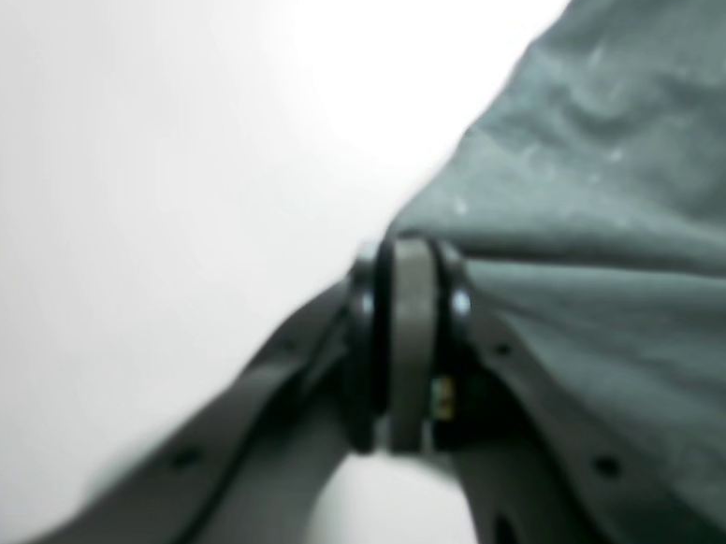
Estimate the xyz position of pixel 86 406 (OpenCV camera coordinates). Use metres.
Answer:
(-0.095, 0.047, 0.179)

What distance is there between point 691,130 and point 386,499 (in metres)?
0.172

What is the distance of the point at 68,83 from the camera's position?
0.565ft

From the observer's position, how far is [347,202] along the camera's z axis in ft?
0.581

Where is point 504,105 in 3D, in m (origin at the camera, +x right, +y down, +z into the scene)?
(0.048, -0.056, 0.173)

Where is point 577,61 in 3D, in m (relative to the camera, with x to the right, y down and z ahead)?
(0.073, -0.071, 0.171)

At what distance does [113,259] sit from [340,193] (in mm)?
79

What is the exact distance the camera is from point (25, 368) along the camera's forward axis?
0.584ft

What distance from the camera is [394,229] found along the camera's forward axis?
177mm

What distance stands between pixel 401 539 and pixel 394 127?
154 mm

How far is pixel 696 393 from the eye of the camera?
0.554ft

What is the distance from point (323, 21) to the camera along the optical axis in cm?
17.2

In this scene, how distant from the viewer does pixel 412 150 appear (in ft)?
0.578

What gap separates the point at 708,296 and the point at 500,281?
7.2 cm

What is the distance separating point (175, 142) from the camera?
6.87 inches

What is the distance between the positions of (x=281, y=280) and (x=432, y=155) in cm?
6.8

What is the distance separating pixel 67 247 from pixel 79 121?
4.1 cm

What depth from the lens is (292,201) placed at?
0.580ft
